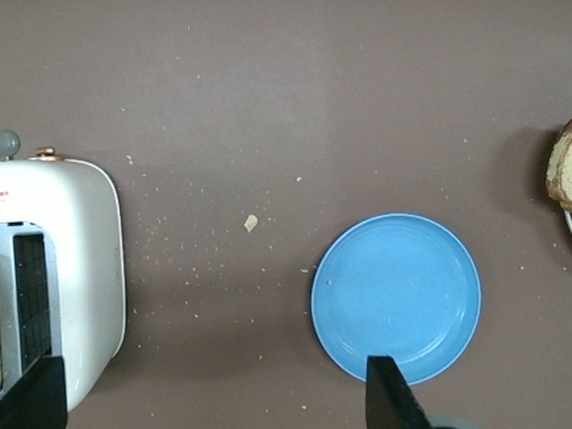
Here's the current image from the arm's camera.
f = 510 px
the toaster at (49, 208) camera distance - 16 in.
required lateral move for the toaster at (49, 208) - Left.
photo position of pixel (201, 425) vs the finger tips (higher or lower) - Lower.
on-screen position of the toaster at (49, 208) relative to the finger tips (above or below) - Above.
